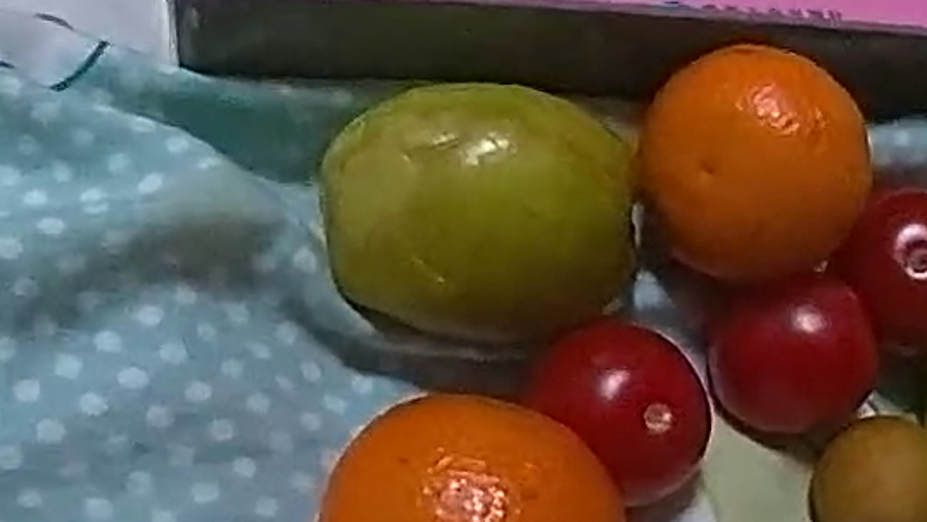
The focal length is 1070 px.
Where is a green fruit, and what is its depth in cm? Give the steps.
Position in the image: (472, 203)
Edge pixels: (323, 214), (632, 214)
Span in pixels = 632 - 323 = 309 px
Physical span ≈ 4.5 cm
Depth = focal length · physical span / span in pixels = 1070 · 4.5 / 309 = 15.6 cm
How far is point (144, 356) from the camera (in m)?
0.143
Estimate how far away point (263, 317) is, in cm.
15.4
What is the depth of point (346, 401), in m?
0.157
